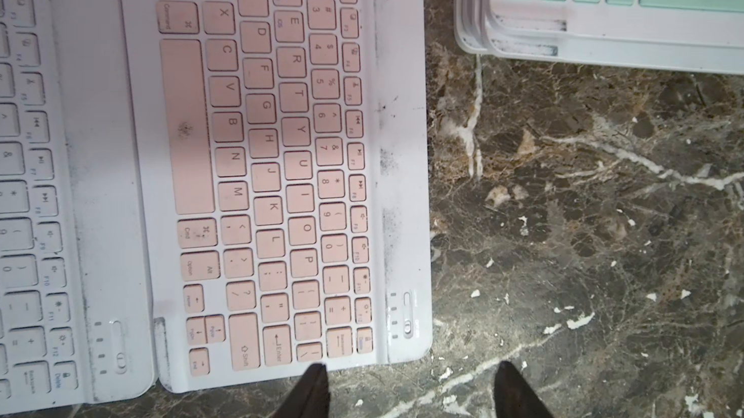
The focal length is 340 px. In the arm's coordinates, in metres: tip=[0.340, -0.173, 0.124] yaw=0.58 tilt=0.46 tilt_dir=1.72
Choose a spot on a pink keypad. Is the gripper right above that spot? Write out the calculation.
Pink keypad: at (273, 130)
Where the gripper would land: (372, 269)
Offset right in the image ≈ -0.053 m
Offset up in the image ≈ 0.076 m
Image right, in the arm's axes = (cos(yaw), sin(yaw)) = (cos(0.58), sin(0.58)) = (0.836, 0.548)
Image up, in the arm's axes = (-sin(yaw), cos(yaw)) = (-0.548, 0.836)
Move = offset right × image right + offset up × image up = -0.053 × (0.836, 0.548) + 0.076 × (-0.548, 0.836) = (-0.086, 0.034) m
Target = tip + move = (0.340, -0.173) + (-0.086, 0.034) = (0.254, -0.139) m
Distance to move = √((-0.086)² + 0.034²) = 0.092 m
Lined up (within 0.02 m)? 0.092 ≥ 0.02, so no
